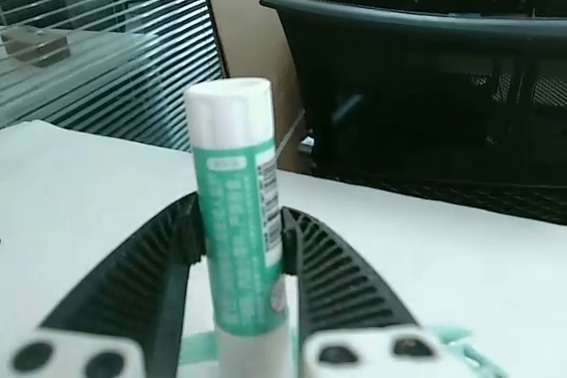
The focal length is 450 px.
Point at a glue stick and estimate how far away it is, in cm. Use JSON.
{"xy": [229, 111], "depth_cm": 11.3}
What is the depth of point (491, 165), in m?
0.57
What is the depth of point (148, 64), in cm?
103.5
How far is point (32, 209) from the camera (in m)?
0.55
